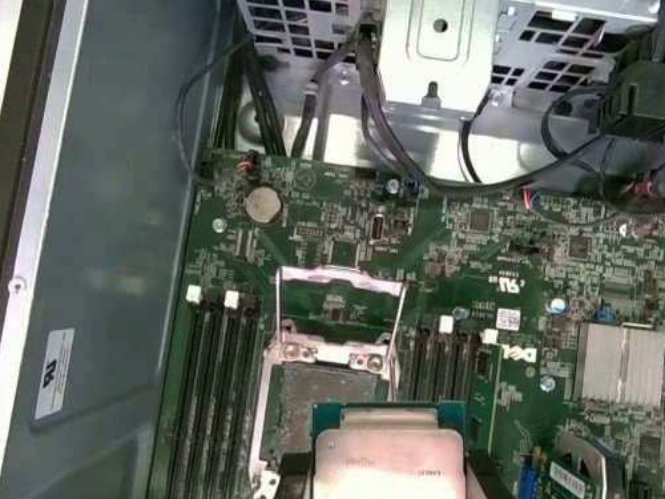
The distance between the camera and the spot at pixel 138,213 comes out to 23.9 centimeters.
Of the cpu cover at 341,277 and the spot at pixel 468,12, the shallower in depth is the spot at pixel 468,12.
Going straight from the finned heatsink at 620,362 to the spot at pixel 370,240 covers 15.1 centimeters.
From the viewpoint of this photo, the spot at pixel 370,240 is 29.8 centimeters away.
